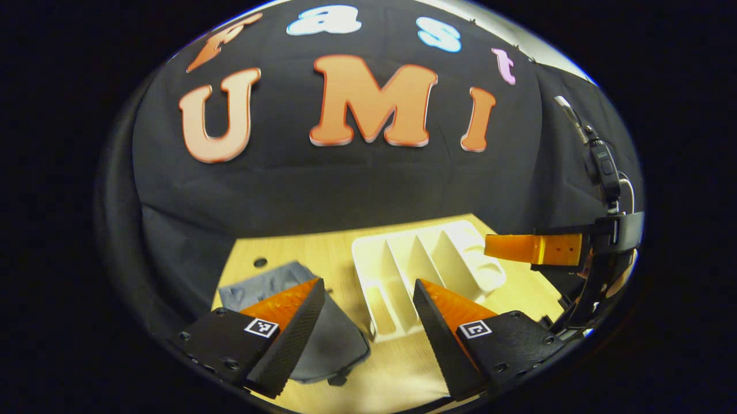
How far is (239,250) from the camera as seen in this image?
562 mm

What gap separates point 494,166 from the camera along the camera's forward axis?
58.0cm

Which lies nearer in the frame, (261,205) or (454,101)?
(454,101)

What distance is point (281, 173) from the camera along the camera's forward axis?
48.6 centimetres

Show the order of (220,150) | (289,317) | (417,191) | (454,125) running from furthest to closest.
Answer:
1. (417,191)
2. (454,125)
3. (220,150)
4. (289,317)

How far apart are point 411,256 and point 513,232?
0.921 metres

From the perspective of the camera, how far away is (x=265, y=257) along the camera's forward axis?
0.553 metres

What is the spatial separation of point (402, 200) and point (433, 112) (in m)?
0.365

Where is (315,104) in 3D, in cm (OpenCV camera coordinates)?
(-13.1, -30.9, 38.8)

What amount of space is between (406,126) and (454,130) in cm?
16.6

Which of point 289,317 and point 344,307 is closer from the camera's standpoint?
point 289,317

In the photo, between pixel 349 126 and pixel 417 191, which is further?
pixel 417 191

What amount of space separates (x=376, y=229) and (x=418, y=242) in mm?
318

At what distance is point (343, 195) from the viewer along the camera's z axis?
1.970 feet

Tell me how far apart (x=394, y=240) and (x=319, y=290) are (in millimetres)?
324

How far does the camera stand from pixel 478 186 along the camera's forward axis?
0.654 metres

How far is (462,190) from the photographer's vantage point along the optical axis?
0.673 metres

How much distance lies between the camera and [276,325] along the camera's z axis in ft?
0.217

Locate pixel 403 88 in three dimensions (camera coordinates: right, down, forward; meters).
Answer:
(0.101, -0.383, 0.401)

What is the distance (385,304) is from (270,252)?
1.427ft

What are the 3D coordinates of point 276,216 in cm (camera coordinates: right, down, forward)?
(-31.2, 2.6, 58.3)

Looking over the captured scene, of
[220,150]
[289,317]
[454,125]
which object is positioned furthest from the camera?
[454,125]

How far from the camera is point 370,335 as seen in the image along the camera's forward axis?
352 millimetres
